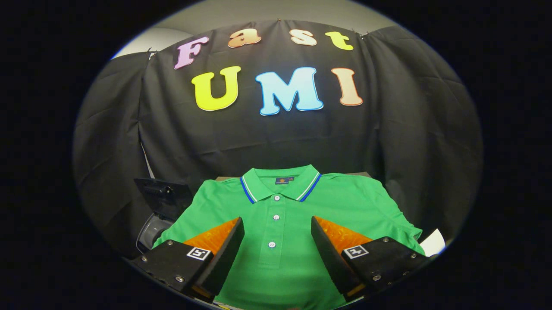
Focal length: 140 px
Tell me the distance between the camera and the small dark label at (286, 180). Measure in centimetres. 28.7 centimetres
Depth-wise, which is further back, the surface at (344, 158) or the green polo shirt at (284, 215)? the surface at (344, 158)
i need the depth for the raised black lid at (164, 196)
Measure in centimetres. 32.9 centimetres
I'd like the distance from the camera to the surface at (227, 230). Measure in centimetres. 11.7 centimetres
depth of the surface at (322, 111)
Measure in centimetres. 71.3 centimetres
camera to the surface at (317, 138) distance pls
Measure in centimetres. 77.4 centimetres
